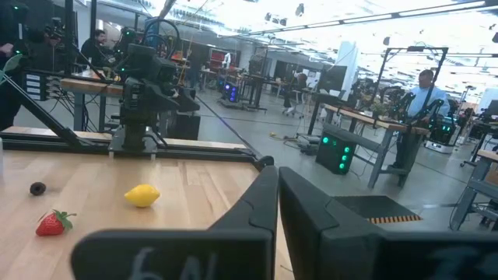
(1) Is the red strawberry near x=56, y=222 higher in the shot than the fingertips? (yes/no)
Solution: No.
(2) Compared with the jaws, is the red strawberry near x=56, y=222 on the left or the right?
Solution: left
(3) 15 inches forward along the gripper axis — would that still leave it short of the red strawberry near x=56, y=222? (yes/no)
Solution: No.
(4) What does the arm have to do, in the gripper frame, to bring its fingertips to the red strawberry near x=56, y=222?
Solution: Left by 11.8 inches, then down by 7.7 inches, then forward by 8.4 inches.
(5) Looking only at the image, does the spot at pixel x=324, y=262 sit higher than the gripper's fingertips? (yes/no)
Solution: No.
